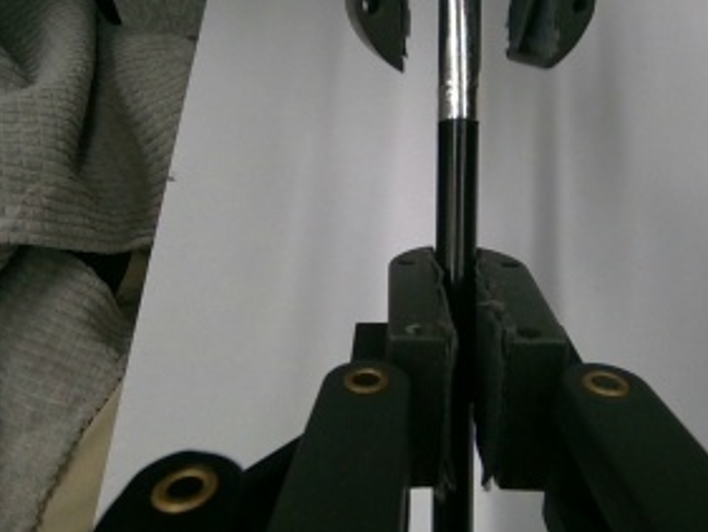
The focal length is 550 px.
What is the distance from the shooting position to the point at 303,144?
0.680ft

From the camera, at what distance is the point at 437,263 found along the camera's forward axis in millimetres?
100

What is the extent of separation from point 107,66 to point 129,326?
138 millimetres

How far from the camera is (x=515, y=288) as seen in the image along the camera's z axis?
0.287 feet

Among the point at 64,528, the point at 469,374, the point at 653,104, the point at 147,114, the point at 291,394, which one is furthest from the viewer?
the point at 147,114

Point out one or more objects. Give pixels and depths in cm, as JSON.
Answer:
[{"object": "handle", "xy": [457, 187], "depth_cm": 9.4}]

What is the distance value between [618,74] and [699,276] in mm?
85

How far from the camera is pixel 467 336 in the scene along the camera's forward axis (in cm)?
8.8

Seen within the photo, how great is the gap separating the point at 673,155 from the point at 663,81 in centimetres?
3.3

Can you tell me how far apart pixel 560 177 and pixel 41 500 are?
0.878 ft

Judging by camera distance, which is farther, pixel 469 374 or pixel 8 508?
pixel 8 508

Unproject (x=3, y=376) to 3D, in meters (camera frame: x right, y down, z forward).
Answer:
(-0.161, 0.051, 0.266)

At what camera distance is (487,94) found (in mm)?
207

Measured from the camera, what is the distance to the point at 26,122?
0.806 feet

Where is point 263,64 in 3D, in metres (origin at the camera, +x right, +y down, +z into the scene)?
(-0.036, -0.081, 0.221)

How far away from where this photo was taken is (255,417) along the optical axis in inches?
6.95

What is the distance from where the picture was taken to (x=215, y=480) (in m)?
0.058

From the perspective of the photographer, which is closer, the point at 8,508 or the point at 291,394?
the point at 291,394
